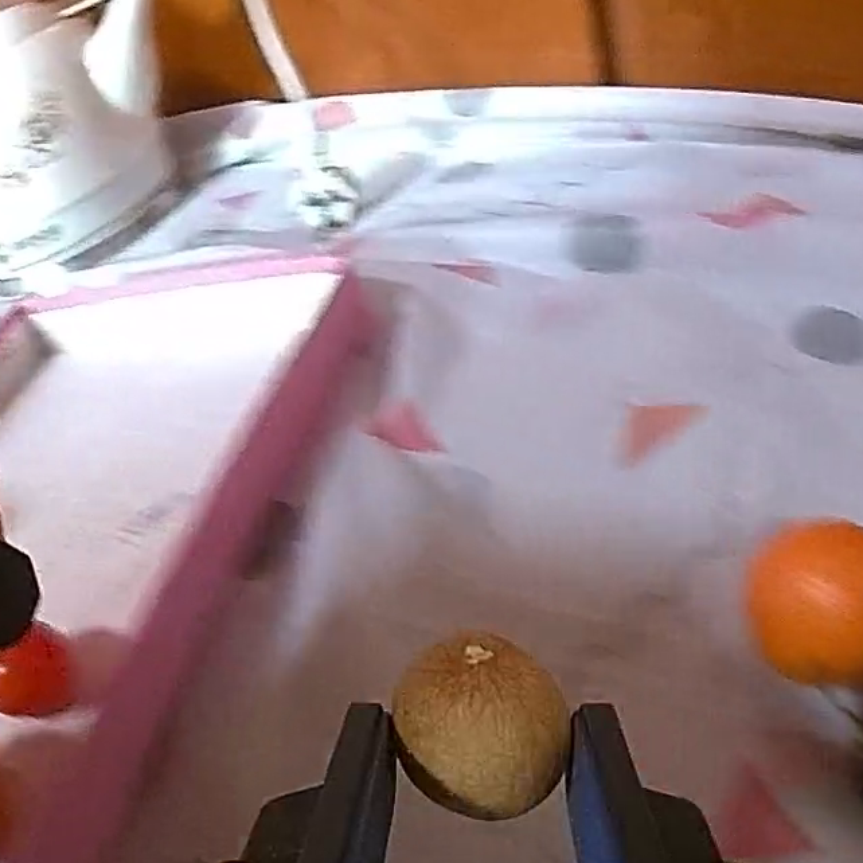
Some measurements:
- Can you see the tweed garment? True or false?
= False
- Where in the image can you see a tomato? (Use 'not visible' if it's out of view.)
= x=28, y=667
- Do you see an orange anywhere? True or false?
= True
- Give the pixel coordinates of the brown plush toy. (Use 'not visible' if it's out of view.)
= not visible
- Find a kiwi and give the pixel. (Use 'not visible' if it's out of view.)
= x=483, y=741
